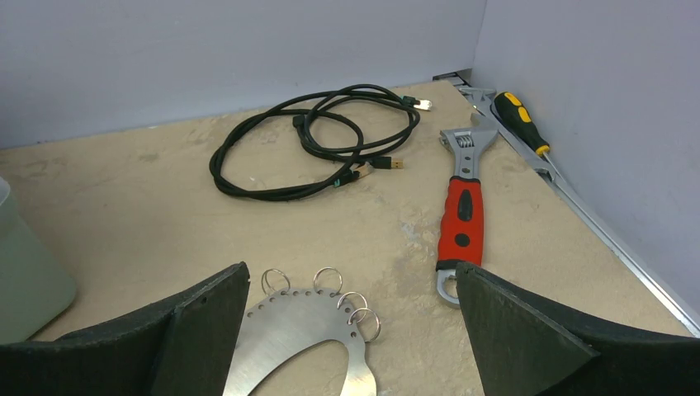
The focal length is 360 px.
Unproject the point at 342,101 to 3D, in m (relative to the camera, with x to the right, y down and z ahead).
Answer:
(-0.019, -0.133, 0.468)

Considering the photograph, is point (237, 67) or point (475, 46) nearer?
point (237, 67)

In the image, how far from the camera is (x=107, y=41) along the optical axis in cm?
41.2

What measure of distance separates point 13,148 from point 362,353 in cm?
52.2

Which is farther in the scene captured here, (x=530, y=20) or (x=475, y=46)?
(x=475, y=46)

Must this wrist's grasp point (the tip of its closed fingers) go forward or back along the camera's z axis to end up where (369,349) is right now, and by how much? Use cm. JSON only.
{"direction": "forward", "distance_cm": 9.4}

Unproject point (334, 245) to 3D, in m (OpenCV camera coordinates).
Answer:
(-0.019, 0.036, 0.307)

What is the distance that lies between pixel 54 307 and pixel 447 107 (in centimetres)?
44.0

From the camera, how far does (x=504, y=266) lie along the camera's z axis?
28.6cm

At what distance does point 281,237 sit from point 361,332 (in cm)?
11.2

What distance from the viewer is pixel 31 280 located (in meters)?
0.235

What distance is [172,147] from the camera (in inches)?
16.49

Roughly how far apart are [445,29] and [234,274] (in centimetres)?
49.2

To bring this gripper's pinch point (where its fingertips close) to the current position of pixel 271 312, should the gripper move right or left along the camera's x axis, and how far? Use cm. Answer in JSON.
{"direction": "left", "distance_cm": 6.0}

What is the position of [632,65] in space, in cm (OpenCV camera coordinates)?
(23.7, -11.8, 30.4)

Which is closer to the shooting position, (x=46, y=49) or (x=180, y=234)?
(x=180, y=234)

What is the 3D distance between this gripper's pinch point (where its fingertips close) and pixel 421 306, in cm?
13.4

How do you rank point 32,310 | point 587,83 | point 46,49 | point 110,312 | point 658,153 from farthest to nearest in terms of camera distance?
point 46,49 → point 587,83 → point 658,153 → point 110,312 → point 32,310

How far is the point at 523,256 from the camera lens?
29.1cm

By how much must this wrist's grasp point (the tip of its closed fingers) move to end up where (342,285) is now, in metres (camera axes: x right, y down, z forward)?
(-0.009, 0.038, 0.130)

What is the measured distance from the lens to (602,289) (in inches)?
10.55

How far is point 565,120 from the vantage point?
39.1cm

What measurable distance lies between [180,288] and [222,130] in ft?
0.740

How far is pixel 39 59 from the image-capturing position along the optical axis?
407mm

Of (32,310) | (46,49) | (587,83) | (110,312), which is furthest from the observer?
(46,49)

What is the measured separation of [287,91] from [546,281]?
40.0 cm

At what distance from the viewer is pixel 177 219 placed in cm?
33.5
